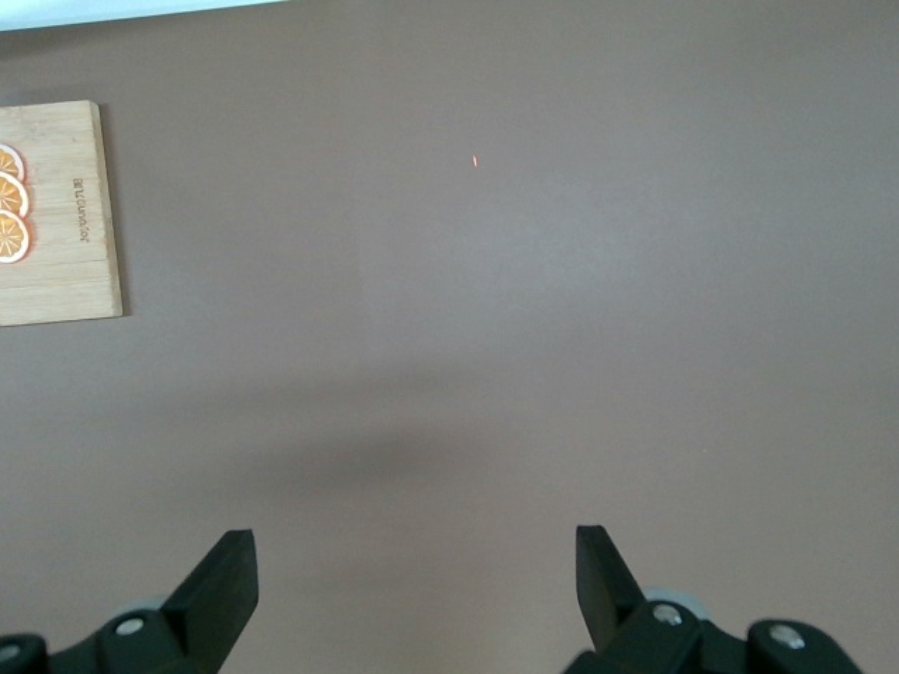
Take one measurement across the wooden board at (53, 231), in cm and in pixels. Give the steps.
Actual size: about 23.6 cm
Edges: (43, 105), (61, 321)
Size in the image = sqrt((61 - 43)^2 + (321 - 105)^2) = 217 px
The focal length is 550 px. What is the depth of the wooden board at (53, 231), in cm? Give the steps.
Distance from the camera = focal length * actual size / size in the image = 550 * 23.6 / 217 = 59.8 cm
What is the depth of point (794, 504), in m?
0.61
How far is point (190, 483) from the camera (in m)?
0.63
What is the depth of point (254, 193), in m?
0.60
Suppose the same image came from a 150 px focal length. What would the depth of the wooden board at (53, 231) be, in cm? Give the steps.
Distance from the camera = focal length * actual size / size in the image = 150 * 23.6 / 217 = 16.3 cm
